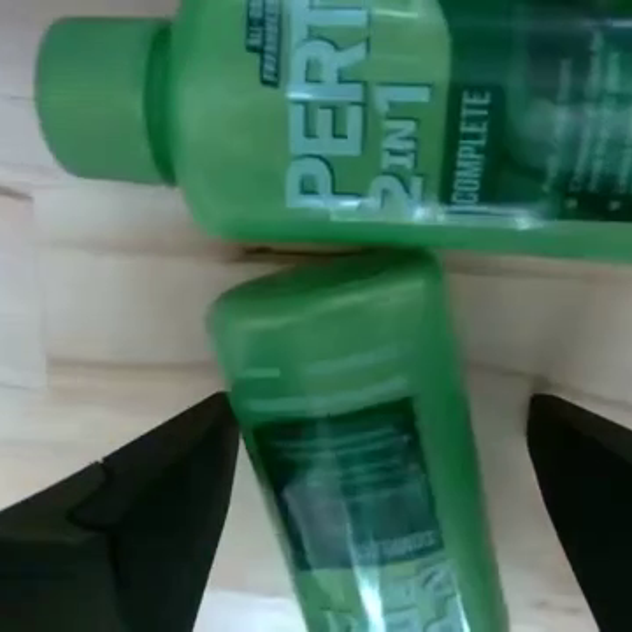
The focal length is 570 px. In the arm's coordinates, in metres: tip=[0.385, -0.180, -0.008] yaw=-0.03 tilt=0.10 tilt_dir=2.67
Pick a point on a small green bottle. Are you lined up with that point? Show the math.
Small green bottle: pixel (362, 460)
Where the gripper would land: (387, 414)
Offset right in the image ≈ -0.004 m
Offset up in the image ≈ 0.003 m
Image right, in the arm's axes = (cos(yaw), sin(yaw)) = (cos(-0.03), sin(-0.03)) = (1.000, -0.030)
Image up, in the arm's axes = (-sin(yaw), cos(yaw)) = (0.030, 1.000)
Move = offset right × image right + offset up × image up = -0.004 × (1.000, -0.030) + 0.003 × (0.030, 1.000) = (-0.004, 0.003) m
Target = tip + move = (0.385, -0.180) + (-0.004, 0.003) = (0.381, -0.177) m
Length of the move = √((-0.004)² + 0.003²) = 0.005 m
Lined up (within 0.02 m)? 0.005 < 0.02, so yes
